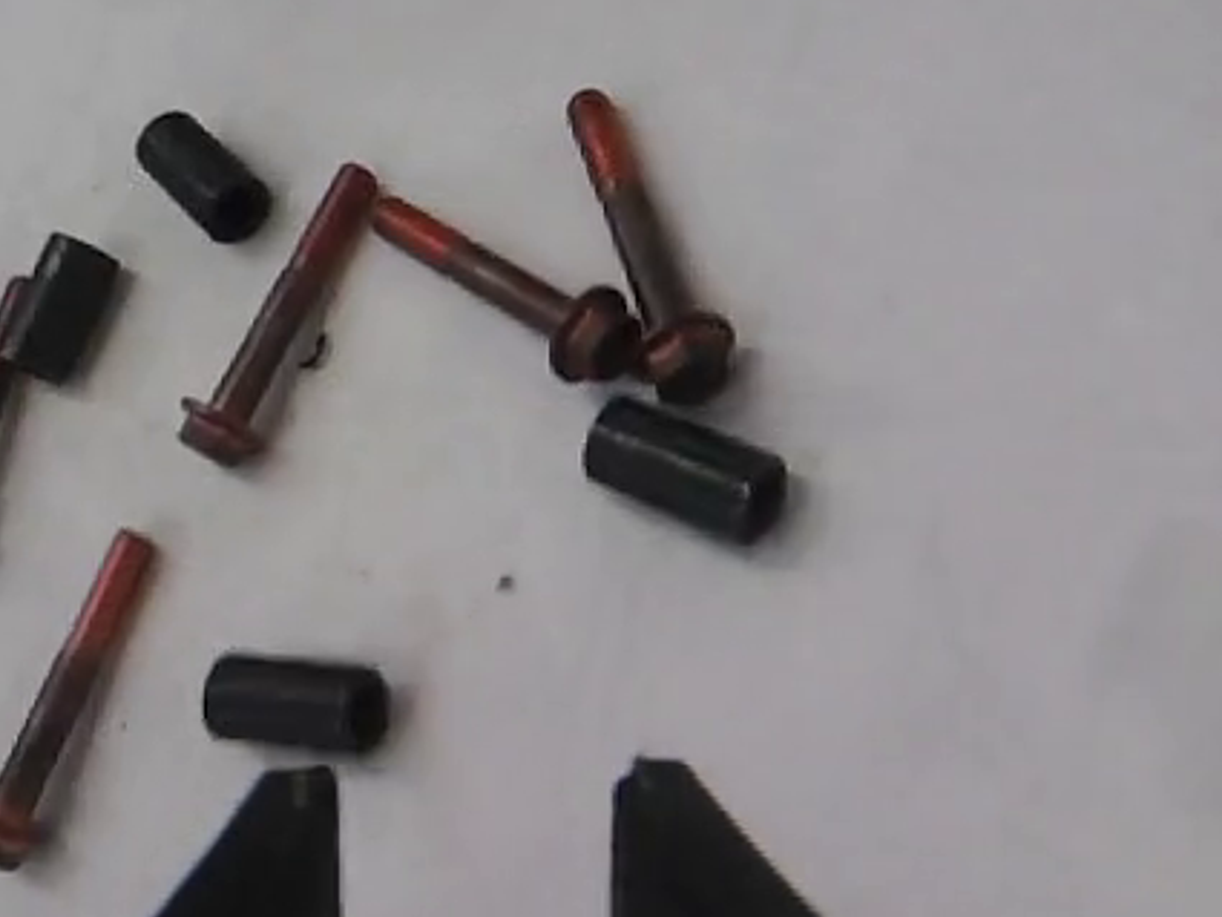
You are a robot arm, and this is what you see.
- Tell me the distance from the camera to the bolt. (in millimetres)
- 322 mm
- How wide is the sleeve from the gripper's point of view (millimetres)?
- 19 mm
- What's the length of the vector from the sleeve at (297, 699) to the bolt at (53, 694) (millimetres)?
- 69 mm
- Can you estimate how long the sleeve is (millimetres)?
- 40 mm
